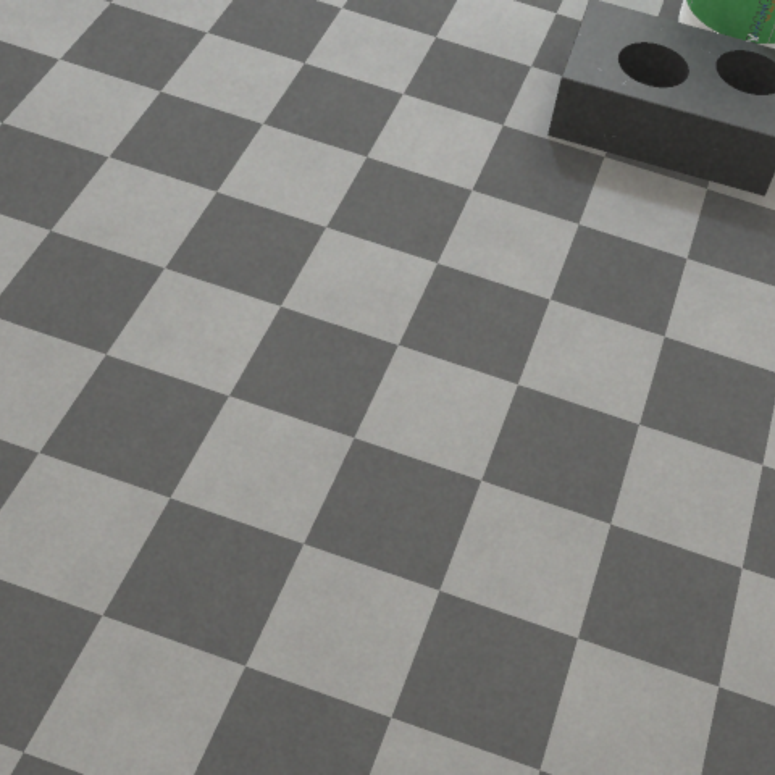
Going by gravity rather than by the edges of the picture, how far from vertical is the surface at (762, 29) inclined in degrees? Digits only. 0
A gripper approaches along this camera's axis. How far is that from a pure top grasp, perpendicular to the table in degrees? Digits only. 39
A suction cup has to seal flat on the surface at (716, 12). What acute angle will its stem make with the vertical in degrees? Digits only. 90
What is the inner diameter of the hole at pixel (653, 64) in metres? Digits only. 0.036
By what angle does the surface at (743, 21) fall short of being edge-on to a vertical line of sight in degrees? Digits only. 0
